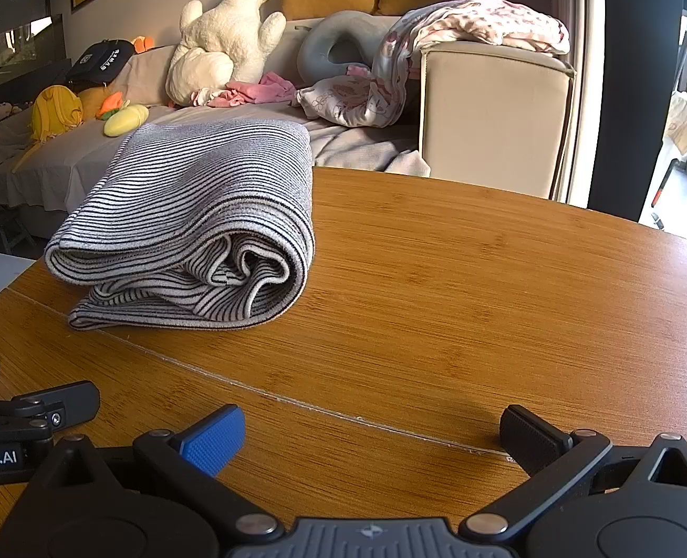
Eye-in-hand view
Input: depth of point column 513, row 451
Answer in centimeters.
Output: 11.2
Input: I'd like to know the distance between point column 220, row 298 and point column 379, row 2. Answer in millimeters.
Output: 1339
